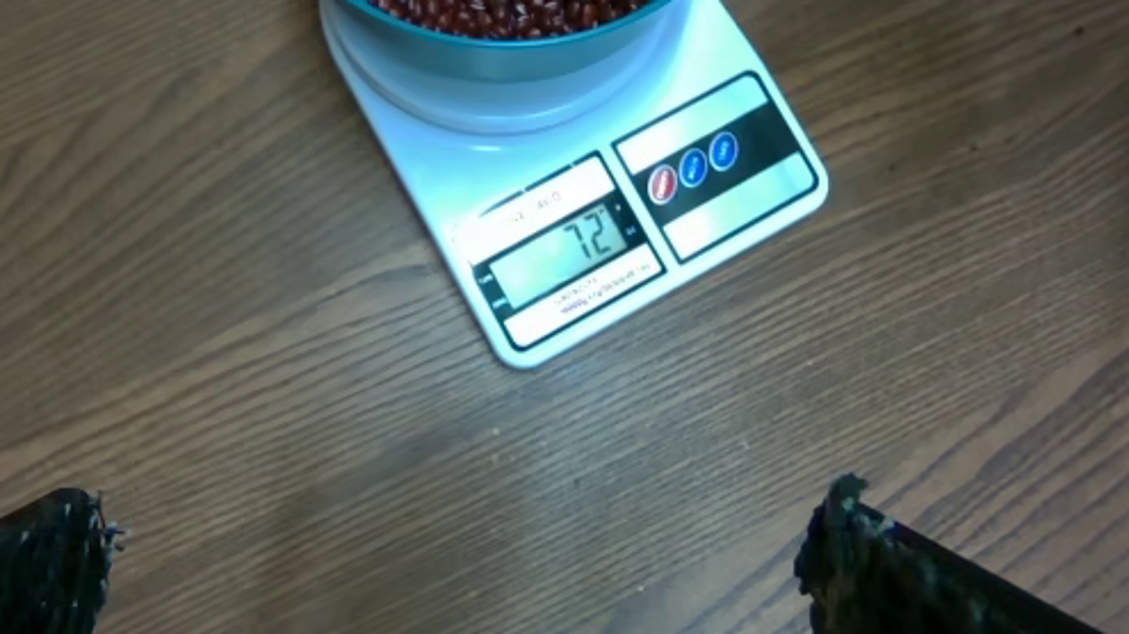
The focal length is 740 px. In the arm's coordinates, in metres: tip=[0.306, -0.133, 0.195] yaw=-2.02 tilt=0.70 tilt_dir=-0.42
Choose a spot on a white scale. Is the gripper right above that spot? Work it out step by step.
White scale: pixel (603, 176)
Spot straight below the gripper: (476, 478)
Offset right in the picture: about 0.049 m
Offset up in the picture: about 0.117 m
Picture right, in the arm's axes = (cos(yaw), sin(yaw)) = (cos(-2.02), sin(-2.02)) = (-0.434, -0.901)
Picture up, in the arm's axes = (-sin(yaw), cos(yaw)) = (0.901, -0.434)
Move = offset right * picture right + offset up * picture up = 0.049 * (-0.434, -0.901) + 0.117 * (0.901, -0.434) = (0.084, -0.095) m
Target = tip + move = (0.306, -0.133) + (0.084, -0.095) = (0.390, -0.228) m
Distance to move = sqrt(0.084^2 + (-0.095)^2) = 0.127 m
Lined up (within 0.02 m)? 0.127 >= 0.02, so no
